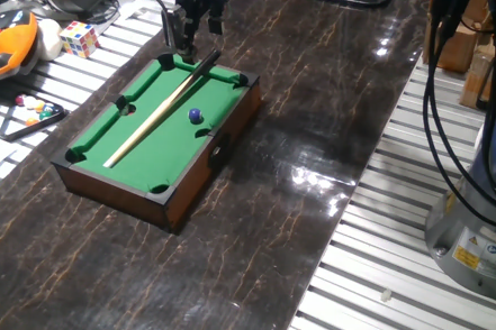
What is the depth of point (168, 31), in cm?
74.5
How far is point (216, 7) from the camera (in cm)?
80.5
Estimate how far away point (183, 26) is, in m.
0.77
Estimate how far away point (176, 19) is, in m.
0.72
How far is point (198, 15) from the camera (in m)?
0.76
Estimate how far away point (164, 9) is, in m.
0.73
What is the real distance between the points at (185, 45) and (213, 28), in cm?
10.2
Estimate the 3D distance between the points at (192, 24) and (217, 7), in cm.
6.7
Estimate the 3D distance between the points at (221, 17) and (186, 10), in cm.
10.3
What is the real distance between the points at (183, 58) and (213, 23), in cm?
9.5
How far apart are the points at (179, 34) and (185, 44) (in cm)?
3.0
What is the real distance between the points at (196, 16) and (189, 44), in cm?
4.3
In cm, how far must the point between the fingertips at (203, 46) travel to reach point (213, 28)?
4.4
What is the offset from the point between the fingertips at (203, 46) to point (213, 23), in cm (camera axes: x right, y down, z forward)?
1.5, -4.2, 1.4
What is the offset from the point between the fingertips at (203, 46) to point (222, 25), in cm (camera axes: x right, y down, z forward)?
3.0, -3.7, 1.2
